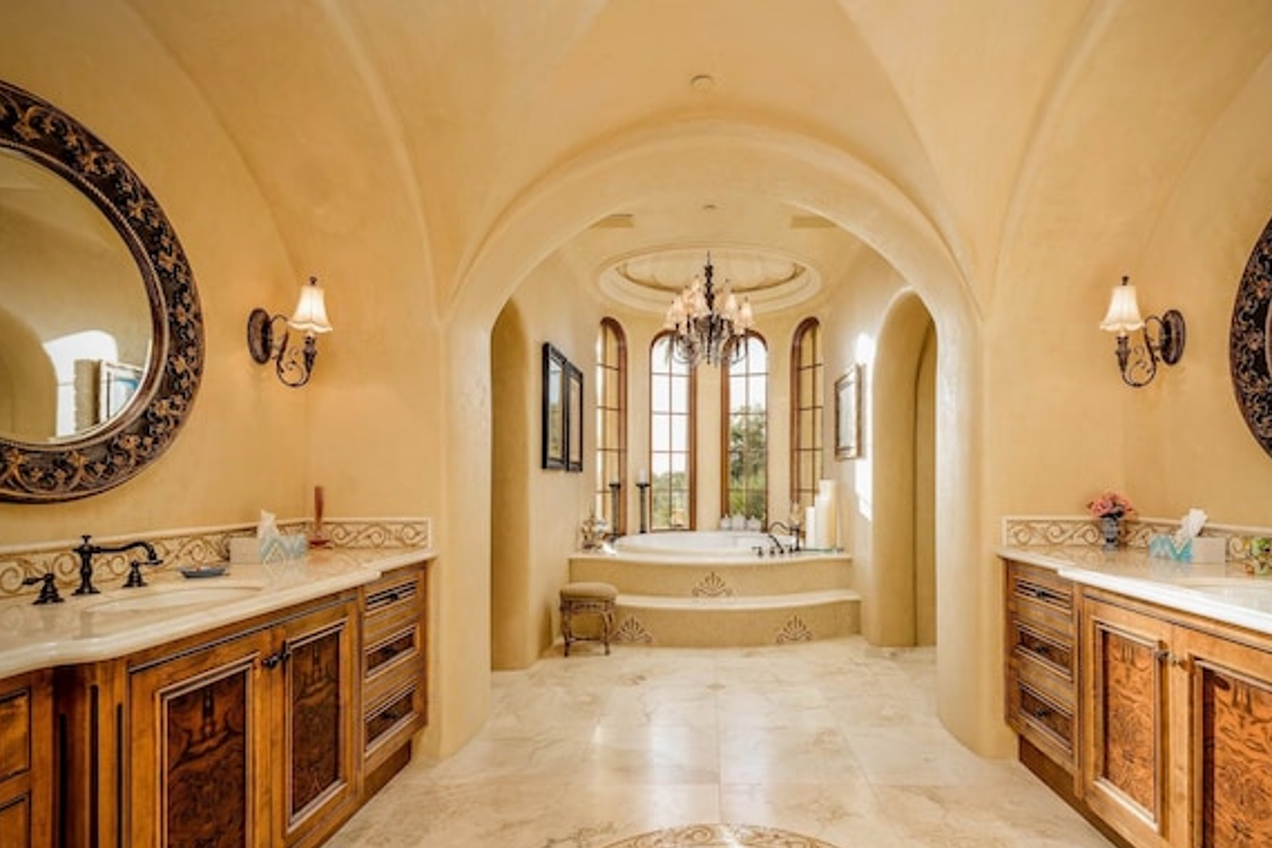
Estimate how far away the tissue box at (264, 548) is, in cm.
231.6
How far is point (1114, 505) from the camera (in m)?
2.689
